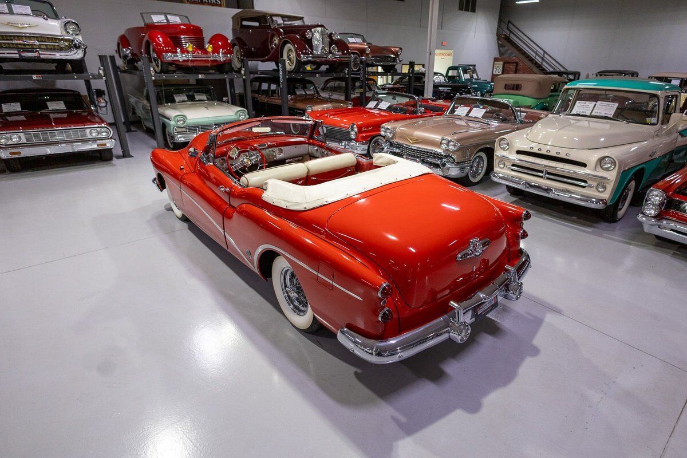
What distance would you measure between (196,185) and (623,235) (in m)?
4.71

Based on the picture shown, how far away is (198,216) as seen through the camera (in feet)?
11.7

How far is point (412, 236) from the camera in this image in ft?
7.03

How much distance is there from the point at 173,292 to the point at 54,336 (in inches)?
32.9

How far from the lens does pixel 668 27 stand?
50.4 ft

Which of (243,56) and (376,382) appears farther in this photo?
(243,56)

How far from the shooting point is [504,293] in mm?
2449

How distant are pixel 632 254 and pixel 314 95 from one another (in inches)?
305

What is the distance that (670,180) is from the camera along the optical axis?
3.83 meters

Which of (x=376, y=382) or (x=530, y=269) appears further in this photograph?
(x=530, y=269)

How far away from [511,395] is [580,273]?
1849 mm

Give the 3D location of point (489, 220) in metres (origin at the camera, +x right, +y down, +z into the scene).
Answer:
(0.95, -0.06, 2.42)

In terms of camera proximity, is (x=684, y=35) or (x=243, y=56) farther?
(x=684, y=35)

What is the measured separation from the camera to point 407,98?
7.88 m

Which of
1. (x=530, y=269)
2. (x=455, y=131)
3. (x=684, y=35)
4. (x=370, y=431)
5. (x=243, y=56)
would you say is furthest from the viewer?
(x=684, y=35)

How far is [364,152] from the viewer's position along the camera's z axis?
6.77 m

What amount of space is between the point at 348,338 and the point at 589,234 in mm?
3669

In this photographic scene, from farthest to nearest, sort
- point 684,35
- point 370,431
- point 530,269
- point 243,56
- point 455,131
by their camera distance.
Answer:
point 684,35, point 243,56, point 455,131, point 530,269, point 370,431

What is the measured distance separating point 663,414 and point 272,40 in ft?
32.2

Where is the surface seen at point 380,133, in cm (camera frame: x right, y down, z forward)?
(67, -170, 661)

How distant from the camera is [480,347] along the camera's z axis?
2574 millimetres

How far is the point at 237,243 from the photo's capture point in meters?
2.94

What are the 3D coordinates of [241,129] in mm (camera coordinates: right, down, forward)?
(-984, -957, 3572)
